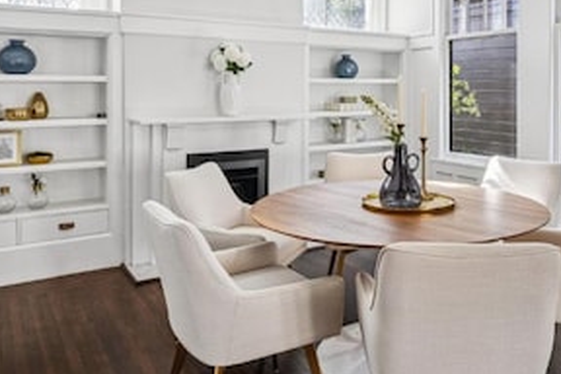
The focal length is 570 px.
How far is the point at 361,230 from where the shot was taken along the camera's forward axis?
2.27 metres

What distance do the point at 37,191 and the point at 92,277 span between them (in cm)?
72

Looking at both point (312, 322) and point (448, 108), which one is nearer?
point (312, 322)

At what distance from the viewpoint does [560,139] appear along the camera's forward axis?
413cm

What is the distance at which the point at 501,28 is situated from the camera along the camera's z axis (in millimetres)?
4532

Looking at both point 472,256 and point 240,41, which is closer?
point 472,256

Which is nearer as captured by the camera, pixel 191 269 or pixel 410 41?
pixel 191 269

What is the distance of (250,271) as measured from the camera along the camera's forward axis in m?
2.76

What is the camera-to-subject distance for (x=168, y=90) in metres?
4.47

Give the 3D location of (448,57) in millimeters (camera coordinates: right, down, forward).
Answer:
(1598, -1225, 5124)

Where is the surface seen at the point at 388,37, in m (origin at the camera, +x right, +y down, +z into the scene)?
(1.06, -1.45, 5.31)

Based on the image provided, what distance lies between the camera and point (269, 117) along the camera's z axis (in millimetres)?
4598

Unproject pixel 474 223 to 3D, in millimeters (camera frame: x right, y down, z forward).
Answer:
(821, 148, 2353)

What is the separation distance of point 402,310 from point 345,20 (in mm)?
4341

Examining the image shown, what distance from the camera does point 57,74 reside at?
4.35 m

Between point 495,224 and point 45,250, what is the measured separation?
126 inches

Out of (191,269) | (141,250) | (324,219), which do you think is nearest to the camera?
(191,269)

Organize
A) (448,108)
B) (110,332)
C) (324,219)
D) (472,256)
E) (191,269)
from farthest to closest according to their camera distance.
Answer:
(448,108), (110,332), (324,219), (191,269), (472,256)

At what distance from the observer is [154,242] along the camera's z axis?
91.9 inches

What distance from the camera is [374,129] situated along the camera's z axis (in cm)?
556

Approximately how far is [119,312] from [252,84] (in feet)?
6.68

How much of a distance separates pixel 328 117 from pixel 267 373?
2866mm

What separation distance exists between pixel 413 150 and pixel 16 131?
11.2 ft
